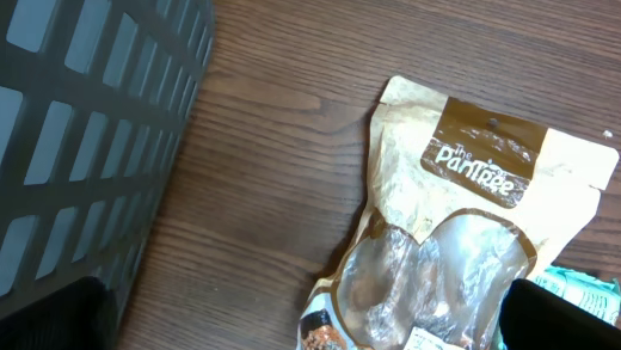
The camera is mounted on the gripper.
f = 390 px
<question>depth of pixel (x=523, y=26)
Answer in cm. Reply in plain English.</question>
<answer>It's about 30.1 cm away.</answer>
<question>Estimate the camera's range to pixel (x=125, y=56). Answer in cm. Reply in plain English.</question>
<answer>15.4 cm or so.</answer>
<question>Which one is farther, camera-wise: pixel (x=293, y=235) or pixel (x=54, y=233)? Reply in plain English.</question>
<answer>Pixel (x=293, y=235) is deeper.</answer>
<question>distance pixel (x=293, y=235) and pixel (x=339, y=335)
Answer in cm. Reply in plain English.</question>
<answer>About 7.8 cm apart.</answer>
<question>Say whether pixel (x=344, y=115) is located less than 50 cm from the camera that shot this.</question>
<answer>Yes.</answer>
